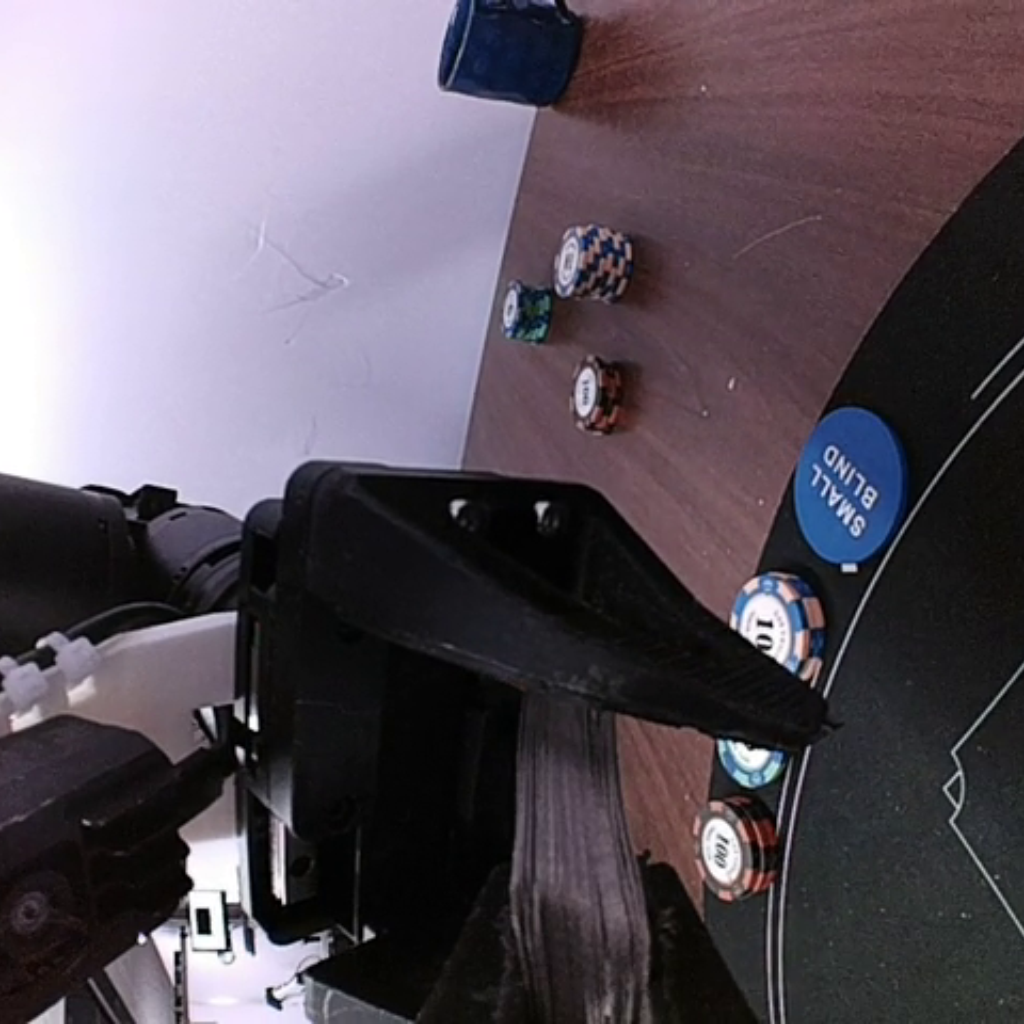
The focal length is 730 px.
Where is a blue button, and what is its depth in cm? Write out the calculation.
Location: (852, 468)
Opposite edges: (850, 408), (850, 564)
Apparent size = 564 − 408 = 156 px
Actual size ≈ 4.8 cm
Distance from the camera = focal length × actual size / apparent size = 730 × 4.8 / 156 = 22.5 cm
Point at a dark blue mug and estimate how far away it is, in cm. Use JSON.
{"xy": [510, 52], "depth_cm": 43.6}
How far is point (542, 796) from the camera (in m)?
0.087
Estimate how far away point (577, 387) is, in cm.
39.3
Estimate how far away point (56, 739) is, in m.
0.086
